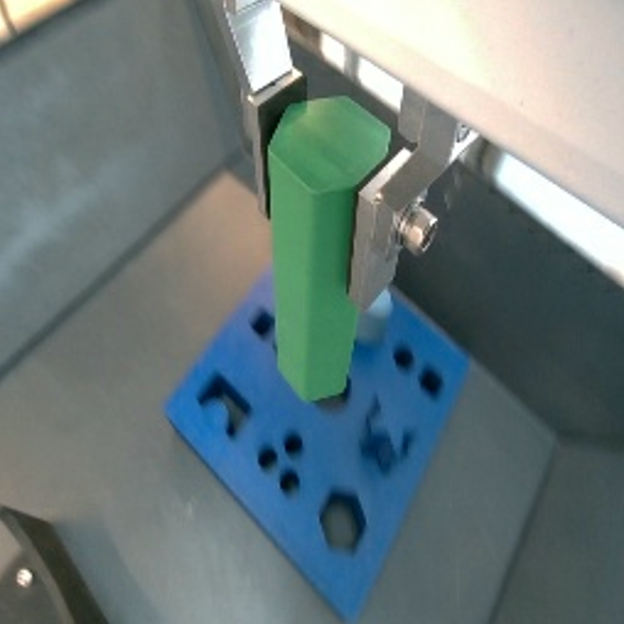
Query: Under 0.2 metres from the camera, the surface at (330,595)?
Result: no
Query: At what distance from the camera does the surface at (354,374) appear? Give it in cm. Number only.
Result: 39.9
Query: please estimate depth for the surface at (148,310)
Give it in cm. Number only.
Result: 47.3
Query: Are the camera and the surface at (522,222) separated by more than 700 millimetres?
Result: no
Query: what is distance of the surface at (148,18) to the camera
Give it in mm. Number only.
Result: 497
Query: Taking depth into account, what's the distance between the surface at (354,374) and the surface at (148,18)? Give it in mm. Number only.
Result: 439
